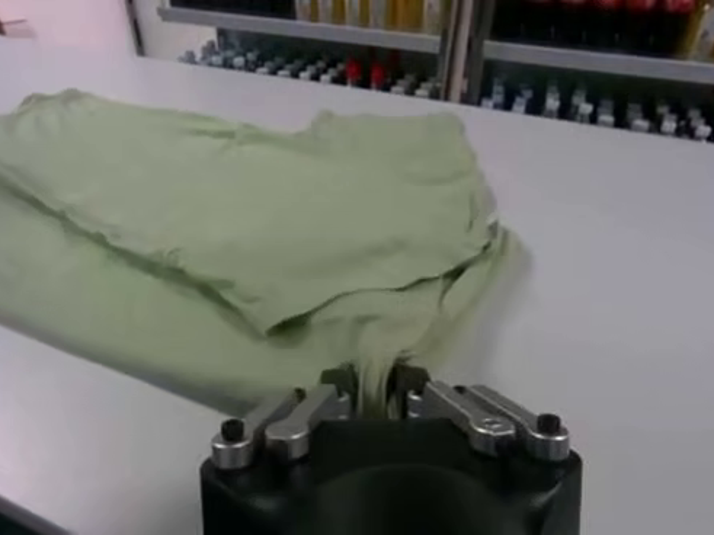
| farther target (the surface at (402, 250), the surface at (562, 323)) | the surface at (402, 250) |
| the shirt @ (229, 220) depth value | 40.3 cm |
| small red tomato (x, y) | not visible |
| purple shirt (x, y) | not visible |
